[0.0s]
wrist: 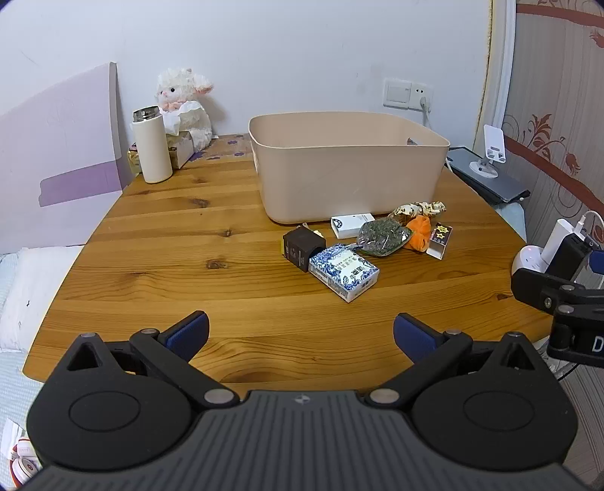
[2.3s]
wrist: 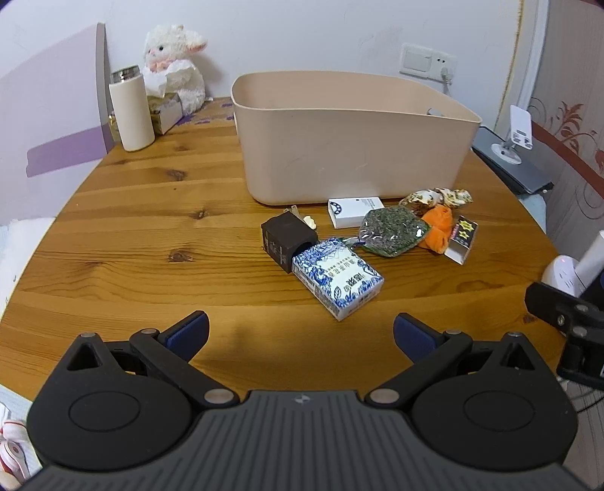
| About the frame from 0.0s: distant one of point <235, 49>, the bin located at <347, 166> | Point <235, 49>. |
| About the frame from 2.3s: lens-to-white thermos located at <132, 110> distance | 369 millimeters. |
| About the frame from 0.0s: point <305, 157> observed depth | 316 millimeters. |
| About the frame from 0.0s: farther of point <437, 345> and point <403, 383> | Point <437, 345>. |
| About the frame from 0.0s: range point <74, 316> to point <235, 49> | 703 millimeters. |
